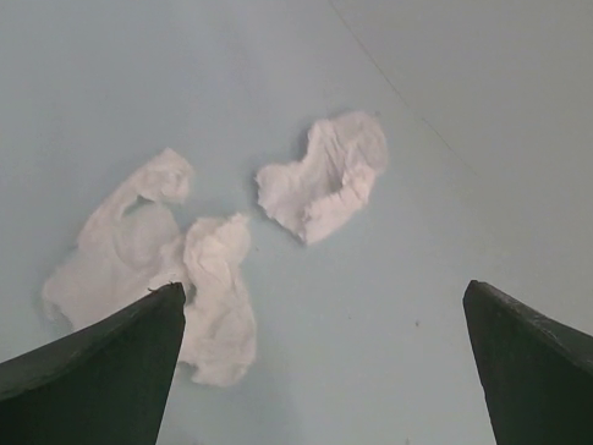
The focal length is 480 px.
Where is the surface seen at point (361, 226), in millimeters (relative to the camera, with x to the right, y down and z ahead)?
(44, 3, 322)

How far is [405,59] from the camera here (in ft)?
1.17

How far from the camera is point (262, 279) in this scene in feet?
1.05

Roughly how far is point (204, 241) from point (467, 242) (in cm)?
17.2

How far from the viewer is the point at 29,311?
0.33m

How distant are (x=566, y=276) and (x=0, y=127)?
42.4 cm

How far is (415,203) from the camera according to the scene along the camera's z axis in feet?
1.06

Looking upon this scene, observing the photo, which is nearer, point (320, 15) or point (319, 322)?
point (319, 322)

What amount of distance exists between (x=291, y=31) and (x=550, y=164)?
0.22 m

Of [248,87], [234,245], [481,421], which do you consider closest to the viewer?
[481,421]

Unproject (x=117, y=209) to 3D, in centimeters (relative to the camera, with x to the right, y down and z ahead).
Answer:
(-12.5, -0.9, 34.5)

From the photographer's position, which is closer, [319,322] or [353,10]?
[319,322]

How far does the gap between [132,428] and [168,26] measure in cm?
35.2

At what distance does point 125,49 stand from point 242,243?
19.1 cm

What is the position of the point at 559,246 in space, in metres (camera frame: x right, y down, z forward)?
(0.173, 0.016, 0.301)

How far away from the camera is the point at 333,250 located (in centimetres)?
31.9

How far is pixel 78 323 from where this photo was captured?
0.32 m

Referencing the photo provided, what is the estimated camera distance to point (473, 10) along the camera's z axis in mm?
361

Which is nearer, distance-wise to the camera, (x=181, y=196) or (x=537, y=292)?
(x=537, y=292)

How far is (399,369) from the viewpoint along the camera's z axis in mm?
292

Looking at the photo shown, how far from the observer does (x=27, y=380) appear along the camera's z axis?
0.08 m

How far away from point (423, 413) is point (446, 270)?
90 mm

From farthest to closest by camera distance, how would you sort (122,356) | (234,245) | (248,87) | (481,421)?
(248,87)
(234,245)
(481,421)
(122,356)
